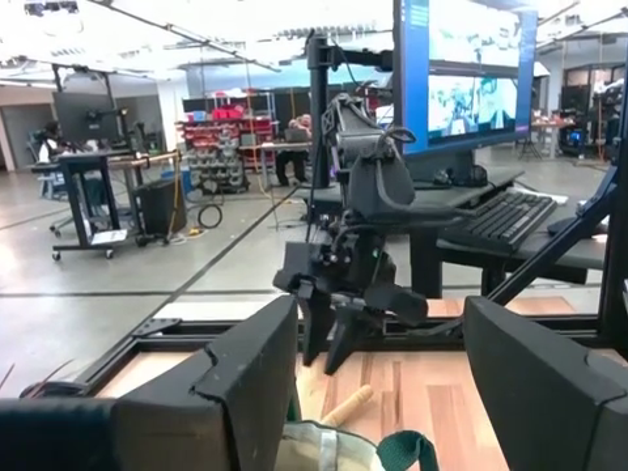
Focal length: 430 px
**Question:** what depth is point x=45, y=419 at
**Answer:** About 0.04 m.

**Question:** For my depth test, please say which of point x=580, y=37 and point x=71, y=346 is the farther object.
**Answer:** Point x=580, y=37.

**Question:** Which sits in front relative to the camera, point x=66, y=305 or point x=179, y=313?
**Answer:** Point x=179, y=313.

